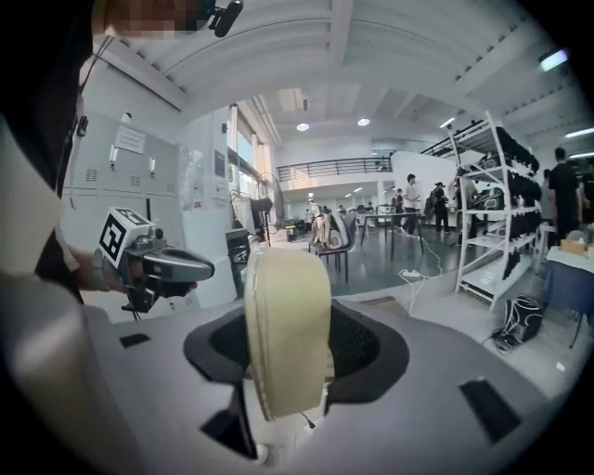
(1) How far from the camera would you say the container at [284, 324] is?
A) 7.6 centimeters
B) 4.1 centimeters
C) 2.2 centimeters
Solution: A)
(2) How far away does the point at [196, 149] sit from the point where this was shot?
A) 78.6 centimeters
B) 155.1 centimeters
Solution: B)
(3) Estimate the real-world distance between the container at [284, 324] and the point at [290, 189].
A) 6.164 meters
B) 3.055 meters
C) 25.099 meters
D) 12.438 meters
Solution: A)
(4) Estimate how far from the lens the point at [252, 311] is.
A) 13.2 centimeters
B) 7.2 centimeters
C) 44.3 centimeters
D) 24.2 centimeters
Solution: B)
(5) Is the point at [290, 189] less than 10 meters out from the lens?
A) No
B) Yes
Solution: B)
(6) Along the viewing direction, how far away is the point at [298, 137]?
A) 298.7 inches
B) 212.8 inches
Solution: B)
